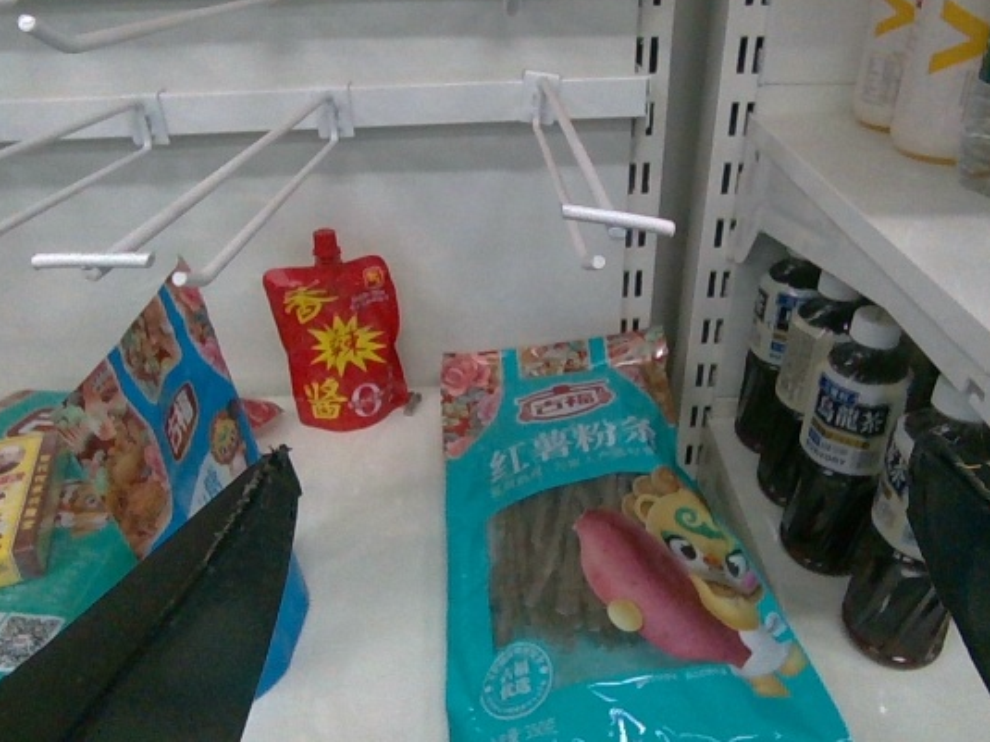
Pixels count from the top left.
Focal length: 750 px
**Measure how far the teal snack bag at (615,613) is from the gripper's fingertips. Report lengths in cm.**
34.9 cm

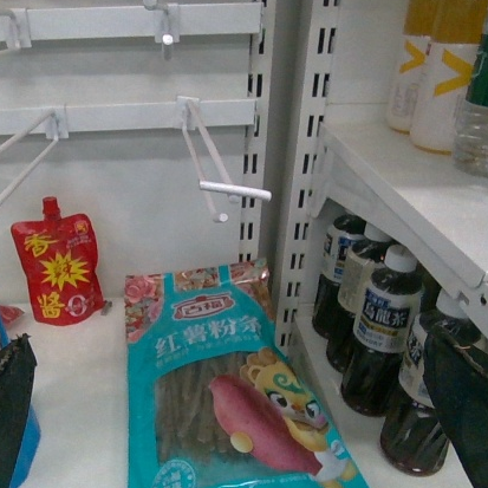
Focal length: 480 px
**Measure how far the teal snack bag at (234,441) is from the gripper's fingertips. Report lengths in cm.**
35.0 cm

